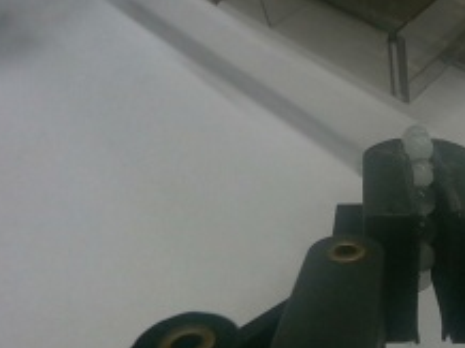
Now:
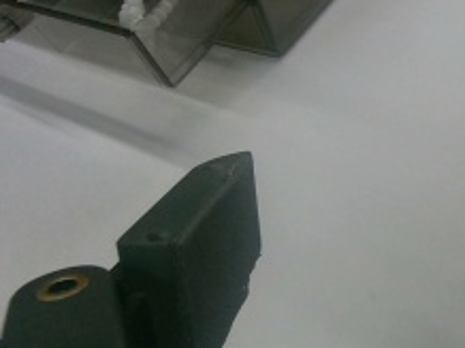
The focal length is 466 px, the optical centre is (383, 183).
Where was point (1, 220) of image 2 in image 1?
[177, 196]
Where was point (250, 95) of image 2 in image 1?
[454, 118]
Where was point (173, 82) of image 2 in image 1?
[411, 97]
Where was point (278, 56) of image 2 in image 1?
out of view
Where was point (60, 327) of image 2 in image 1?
on the gripper
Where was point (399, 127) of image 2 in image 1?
out of view
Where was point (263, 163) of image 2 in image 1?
out of view
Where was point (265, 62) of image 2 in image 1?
out of view
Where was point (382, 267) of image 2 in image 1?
out of view
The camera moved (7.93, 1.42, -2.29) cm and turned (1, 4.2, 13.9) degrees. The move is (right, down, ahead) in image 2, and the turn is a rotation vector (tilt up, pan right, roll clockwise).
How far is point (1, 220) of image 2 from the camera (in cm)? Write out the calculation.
In image 1: (177, 196)
Lens distortion: too large to triangulate
Depth: about 21.3 cm
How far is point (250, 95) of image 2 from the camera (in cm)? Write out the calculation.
In image 1: (454, 118)
Lens distortion: small
Corrected for the turn = (454, 118) rotated by (-1, -4.2, -13.9) degrees = (403, 116)
Shift in x = 403 - 250 = 153 px
Pixels from centre = 403 - 383 = 20 px
Depth = (focal length * move right - pixels from centre * move ahead) / shift = (466 * 7.93 - 20 * (-2.29)) / 153 = (3695.38 - (-45.8)) / 153 = 3741.18 / 153 = 24.5 cm
